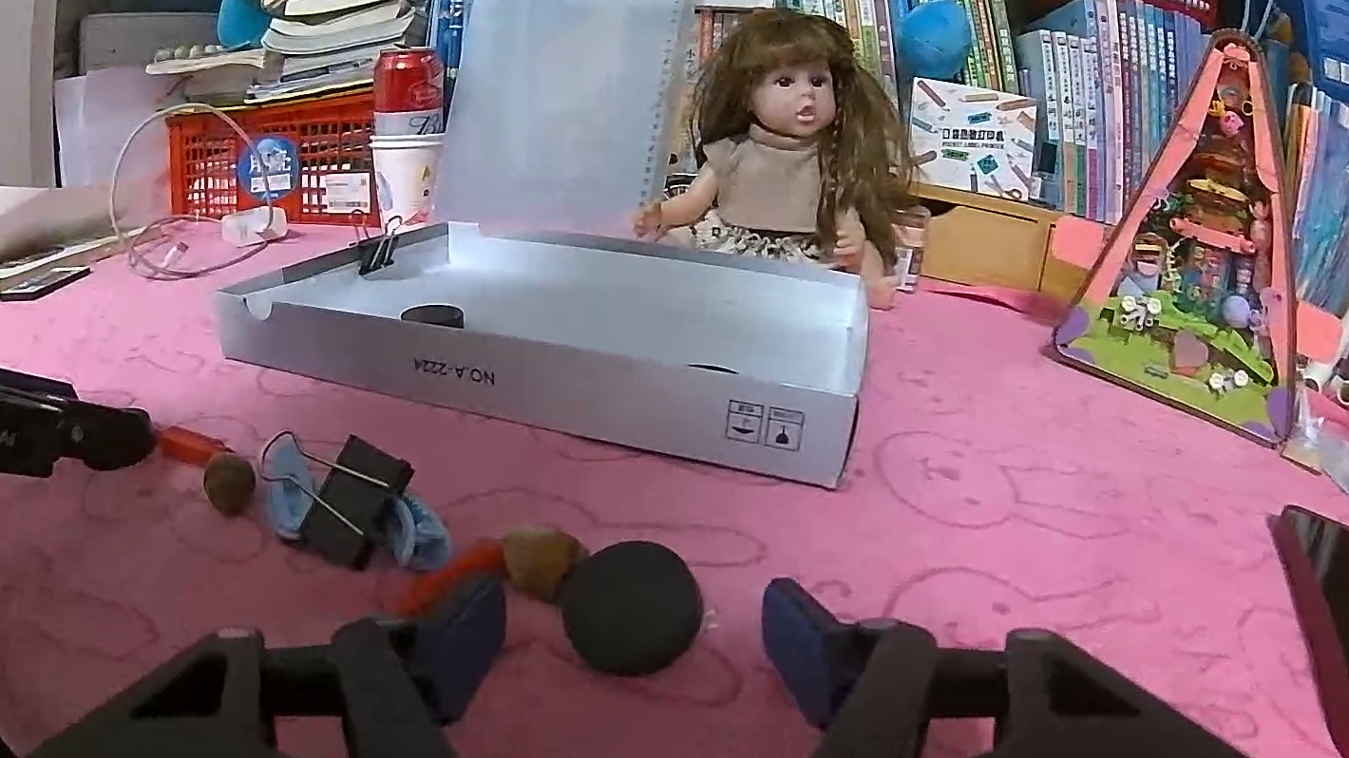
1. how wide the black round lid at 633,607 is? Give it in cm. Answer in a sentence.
A grasp on the black round lid at 633,607 requires a jaw opening of about 3.3 centimeters.
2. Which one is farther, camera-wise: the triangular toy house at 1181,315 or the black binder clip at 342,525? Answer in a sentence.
Of the triangular toy house at 1181,315 and the black binder clip at 342,525, the one with the larger depth is the triangular toy house.
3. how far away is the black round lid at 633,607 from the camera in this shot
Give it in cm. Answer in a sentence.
The estimated depth of the black round lid at 633,607 from the camera is 16.3 centimeters.
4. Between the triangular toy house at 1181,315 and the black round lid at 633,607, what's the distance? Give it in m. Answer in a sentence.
The distance of the triangular toy house at 1181,315 from the black round lid at 633,607 is about 0.416 meters.
